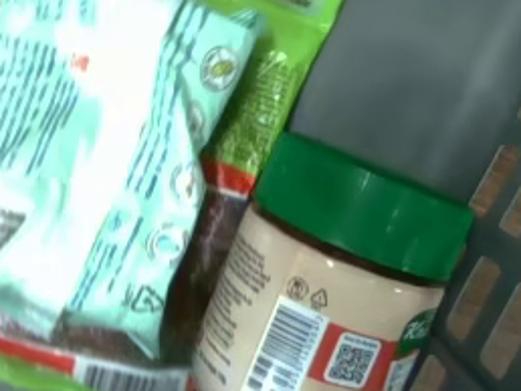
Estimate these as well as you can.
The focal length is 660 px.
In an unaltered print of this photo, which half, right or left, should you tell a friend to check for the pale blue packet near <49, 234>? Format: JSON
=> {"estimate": "left"}
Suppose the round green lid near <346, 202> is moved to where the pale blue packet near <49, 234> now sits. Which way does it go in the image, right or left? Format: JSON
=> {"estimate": "left"}
